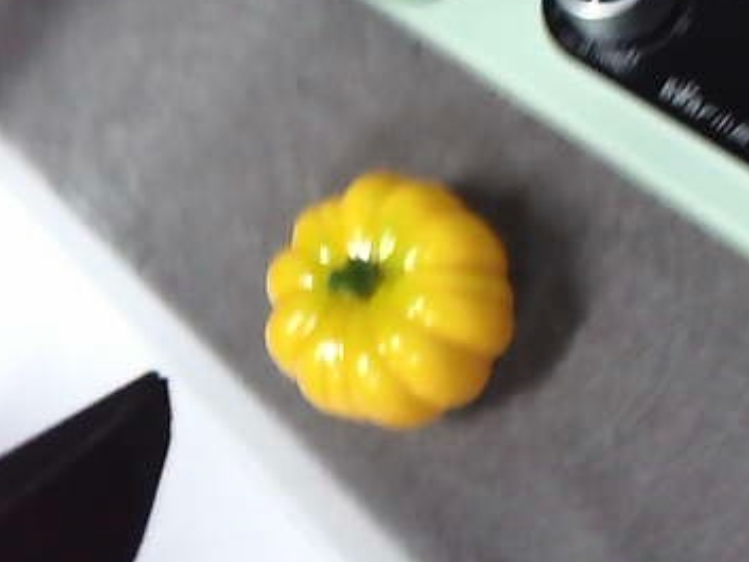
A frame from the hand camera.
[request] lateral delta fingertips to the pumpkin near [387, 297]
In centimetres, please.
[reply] Estimate: 3.0 centimetres to the left.
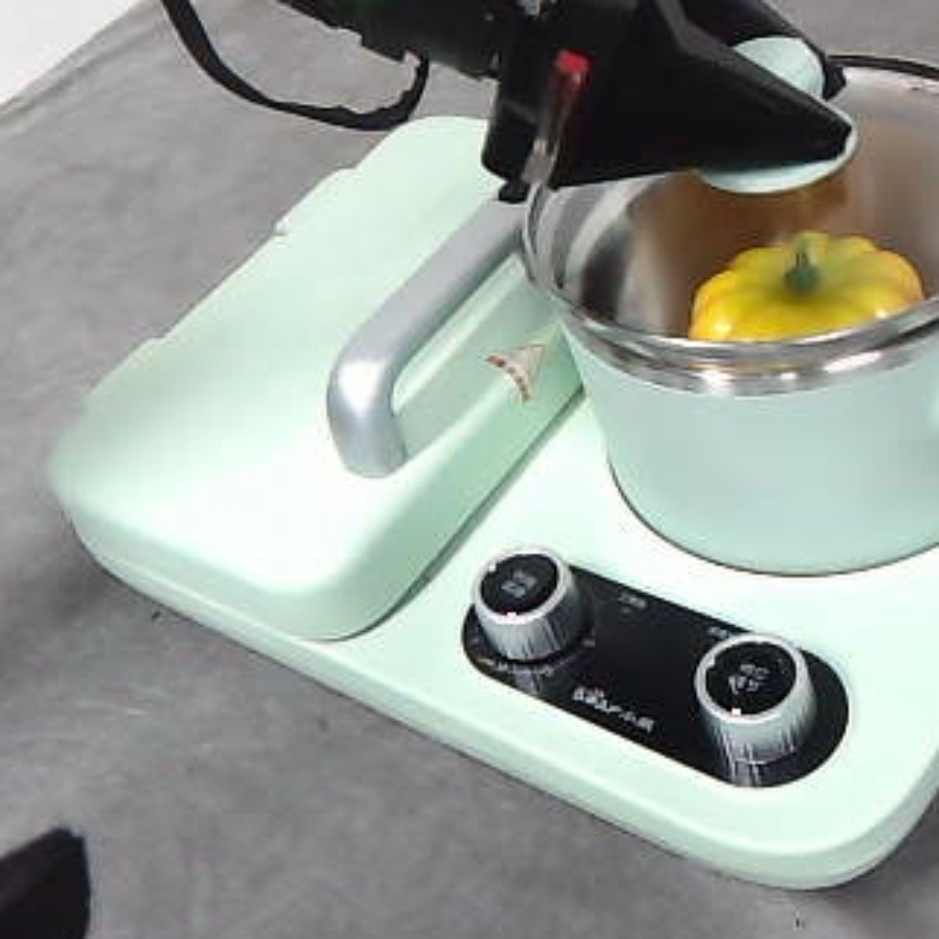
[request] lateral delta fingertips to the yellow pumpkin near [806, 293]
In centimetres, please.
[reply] Estimate: 7.6 centimetres to the right.
